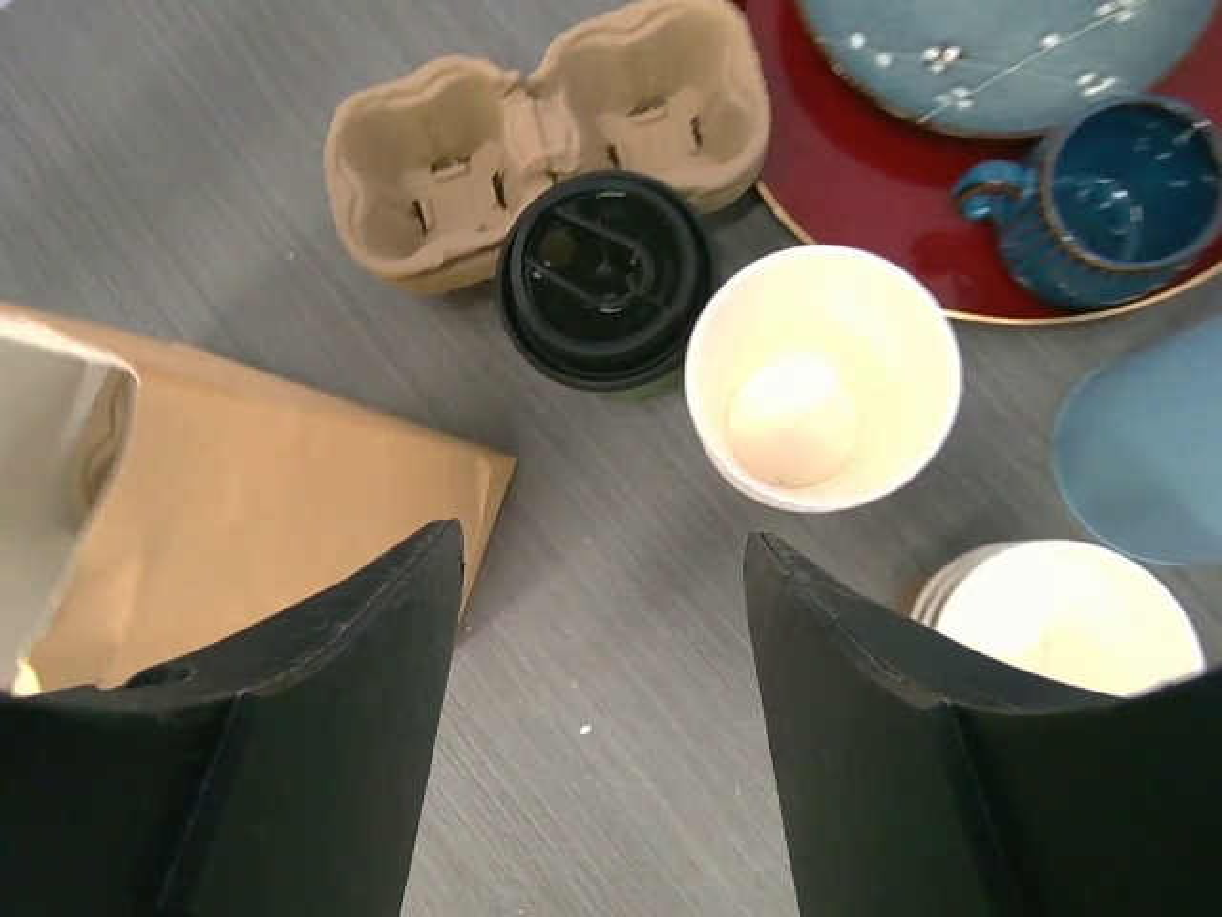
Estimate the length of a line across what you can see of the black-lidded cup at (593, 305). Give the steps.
Real size ≈ 8.8 cm
Edges: (564, 382), (644, 175)
Size in pixels = sqrt((644 - 564)^2 + (382 - 175)^2) = 222 px
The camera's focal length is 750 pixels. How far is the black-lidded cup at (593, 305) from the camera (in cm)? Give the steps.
Distance = focal length * real size / size in pixels = 750 * 8.8 / 222 = 29.7 cm
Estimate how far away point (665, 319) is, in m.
0.279
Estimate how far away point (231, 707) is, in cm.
6.1
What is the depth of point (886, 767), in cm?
7.3
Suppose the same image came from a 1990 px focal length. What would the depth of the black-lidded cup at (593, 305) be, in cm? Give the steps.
Distance = focal length * real size / size in pixels = 1990 * 8.8 / 222 = 78.9 cm
